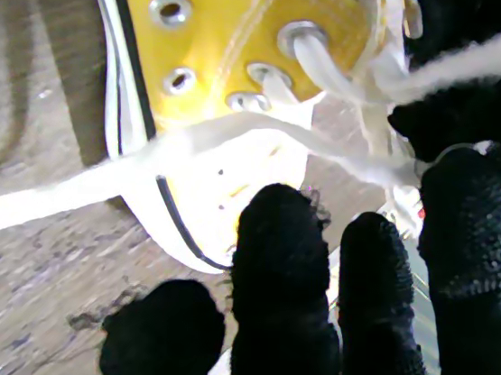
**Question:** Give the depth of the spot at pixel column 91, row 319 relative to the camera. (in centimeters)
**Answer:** The camera is 26.7 cm from the spot at pixel column 91, row 319.

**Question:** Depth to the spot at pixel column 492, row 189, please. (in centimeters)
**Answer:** Approximately 8.6 cm.

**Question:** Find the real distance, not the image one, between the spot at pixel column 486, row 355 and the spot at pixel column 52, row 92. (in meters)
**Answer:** They're about 0.140 m apart.

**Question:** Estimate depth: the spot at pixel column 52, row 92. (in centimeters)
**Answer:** The depth is 16.2 cm.

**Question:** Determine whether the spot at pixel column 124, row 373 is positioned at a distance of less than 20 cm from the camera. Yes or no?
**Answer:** yes

